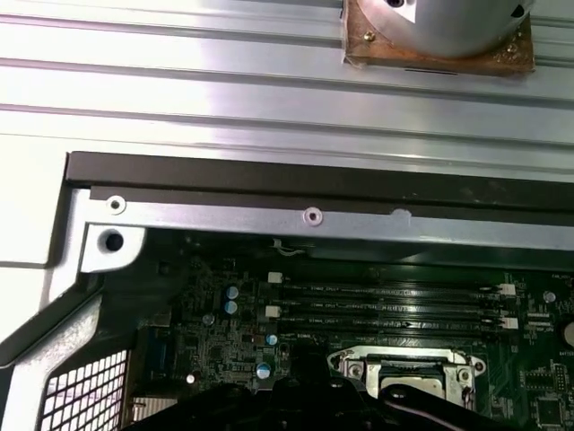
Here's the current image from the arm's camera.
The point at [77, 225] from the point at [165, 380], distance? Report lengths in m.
0.164

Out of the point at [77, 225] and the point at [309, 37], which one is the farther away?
point at [309, 37]

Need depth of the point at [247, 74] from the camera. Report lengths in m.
0.281

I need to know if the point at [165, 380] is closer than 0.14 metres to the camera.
No

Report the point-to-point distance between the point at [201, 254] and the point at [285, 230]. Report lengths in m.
0.158

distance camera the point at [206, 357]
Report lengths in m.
0.225

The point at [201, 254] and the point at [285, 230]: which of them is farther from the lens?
point at [201, 254]

